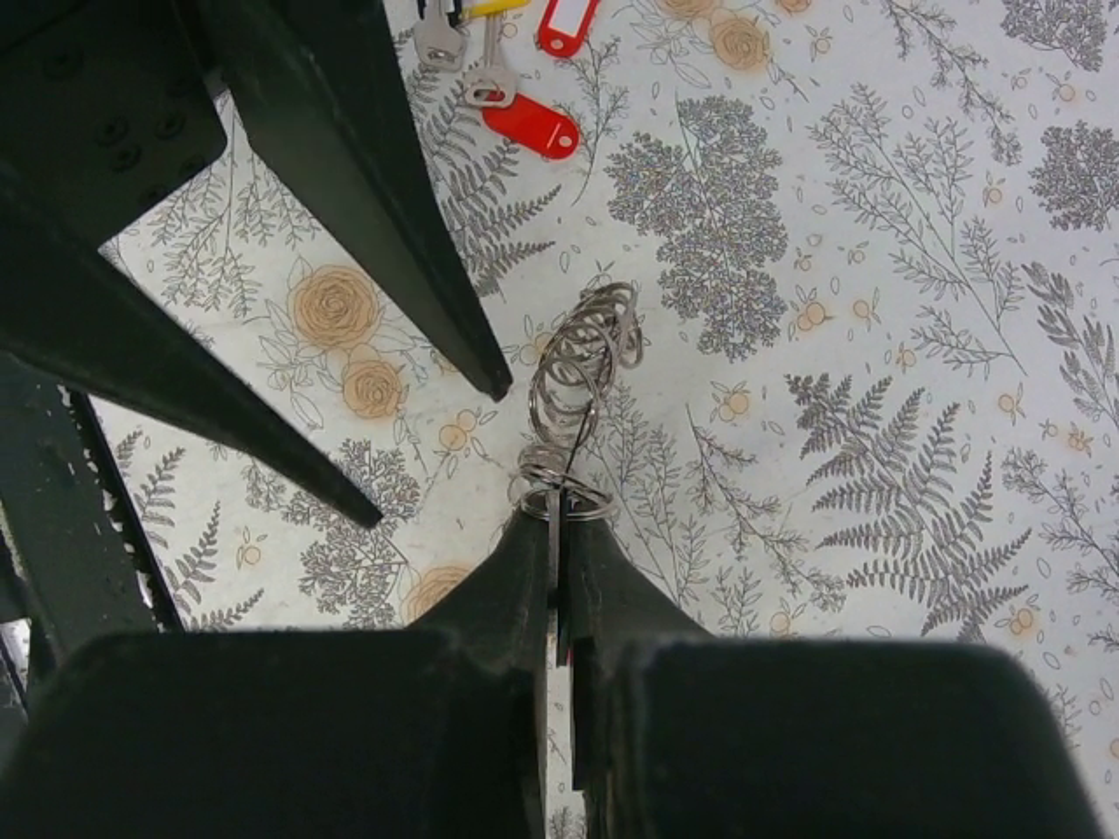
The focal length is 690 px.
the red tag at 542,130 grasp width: 2.1 centimeters
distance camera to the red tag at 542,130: 32.4 centimeters
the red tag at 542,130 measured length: 4.0 centimeters
